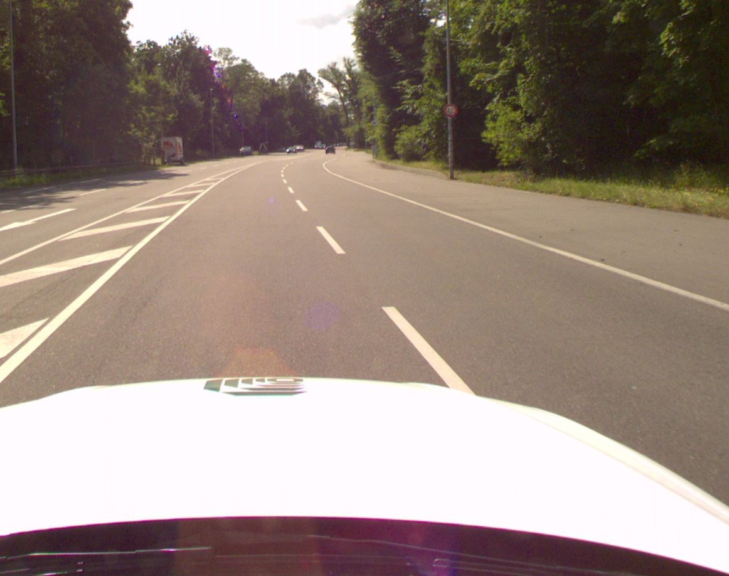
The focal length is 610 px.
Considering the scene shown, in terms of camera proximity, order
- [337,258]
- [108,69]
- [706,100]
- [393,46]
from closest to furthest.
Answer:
[337,258] < [706,100] < [108,69] < [393,46]

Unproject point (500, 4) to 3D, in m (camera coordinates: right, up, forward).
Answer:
(5.53, 11.28, 24.42)

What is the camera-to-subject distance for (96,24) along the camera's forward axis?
35.9 metres

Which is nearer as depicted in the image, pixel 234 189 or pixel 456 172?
pixel 234 189

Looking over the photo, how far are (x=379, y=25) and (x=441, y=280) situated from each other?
47135 mm

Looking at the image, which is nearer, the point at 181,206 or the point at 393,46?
the point at 181,206

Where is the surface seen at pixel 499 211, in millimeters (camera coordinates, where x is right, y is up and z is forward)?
(2950, 1781, 14644)

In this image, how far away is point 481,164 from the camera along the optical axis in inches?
1320

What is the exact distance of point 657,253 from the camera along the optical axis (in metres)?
9.42

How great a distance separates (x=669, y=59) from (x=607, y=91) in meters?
4.48

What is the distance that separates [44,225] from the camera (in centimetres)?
1142

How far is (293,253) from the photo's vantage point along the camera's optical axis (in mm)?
8817

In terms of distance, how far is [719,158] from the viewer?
2193 cm

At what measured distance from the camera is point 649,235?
10977 millimetres

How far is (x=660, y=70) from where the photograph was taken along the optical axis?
67.6ft

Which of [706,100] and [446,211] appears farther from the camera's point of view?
[706,100]

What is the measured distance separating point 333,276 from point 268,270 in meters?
0.85

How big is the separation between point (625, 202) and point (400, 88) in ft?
111

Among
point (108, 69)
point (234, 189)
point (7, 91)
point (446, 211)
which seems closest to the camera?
point (446, 211)

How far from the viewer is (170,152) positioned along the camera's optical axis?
49.4 metres

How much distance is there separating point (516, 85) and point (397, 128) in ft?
84.1

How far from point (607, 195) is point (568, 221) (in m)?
5.55

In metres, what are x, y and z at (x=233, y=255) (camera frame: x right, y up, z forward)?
(-1.88, 0.42, 8.56)
